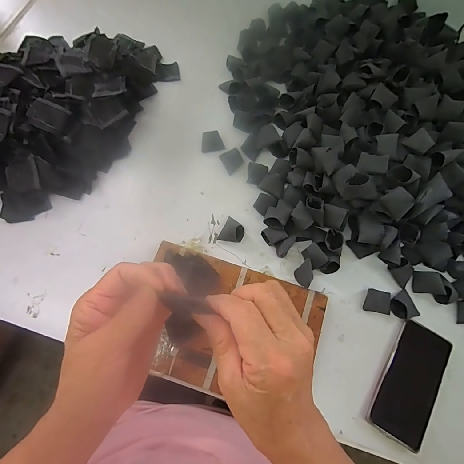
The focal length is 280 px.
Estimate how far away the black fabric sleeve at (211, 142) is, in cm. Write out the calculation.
Edge pixels: (201, 147), (225, 147)
Physical span: about 4.4 cm
Span in the image = 225 - 201 = 24 px
Depth = focal length * physical span / span in the image = 280 * 4.4 / 24 = 51.3 cm
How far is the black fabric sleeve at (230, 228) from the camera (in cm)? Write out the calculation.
Edge pixels: (231, 217), (218, 240)
Physical span: about 4.3 cm
Span in the image = sqrt((231 - 218)^2 + (240 - 217)^2) = 26 px
Depth = focal length * physical span / span in the image = 280 * 4.3 / 26 = 46.3 cm
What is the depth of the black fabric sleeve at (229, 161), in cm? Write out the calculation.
Edge pixels: (223, 152), (234, 172)
Physical span: about 4.2 cm
Span in the image = sqrt((234 - 223)^2 + (172 - 152)^2) = 23 px
Depth = focal length * physical span / span in the image = 280 * 4.2 / 23 = 51.1 cm
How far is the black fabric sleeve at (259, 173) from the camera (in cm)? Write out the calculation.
Edge pixels: (256, 162), (256, 185)
Physical span: about 4.1 cm
Span in the image = 185 - 162 = 23 px
Depth = focal length * physical span / span in the image = 280 * 4.1 / 23 = 49.9 cm
